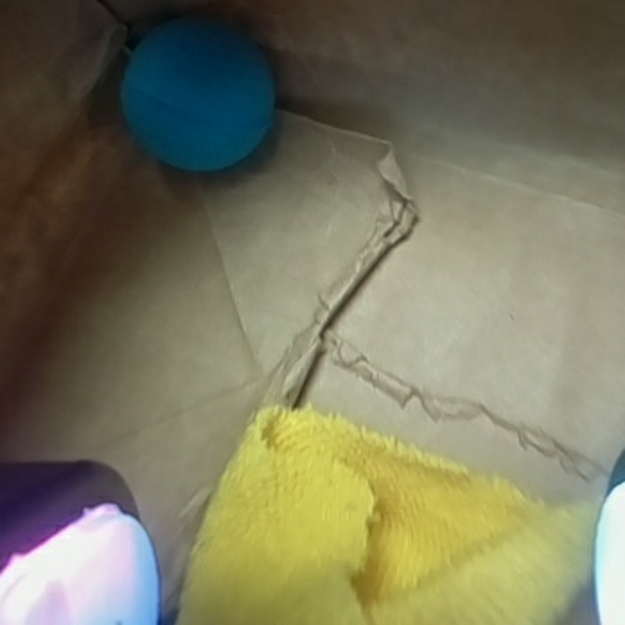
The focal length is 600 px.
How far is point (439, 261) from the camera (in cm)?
15.4
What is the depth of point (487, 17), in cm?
14.3
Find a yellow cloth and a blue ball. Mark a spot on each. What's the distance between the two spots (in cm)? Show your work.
Yellow cloth: pixel (372, 566), depth: about 9.8 cm
Blue ball: pixel (200, 96), depth: about 14.9 cm
Gap in the image plane: about 10.4 cm
Depth gap = 14.9 - 9.8 = 5.1 cm
Straight-line distance = sqrt(gap in the image plane^2 + depth gap^2) = sqrt(10.4^2 + 5.1^2) = 11.6 cm
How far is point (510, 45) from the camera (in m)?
0.147
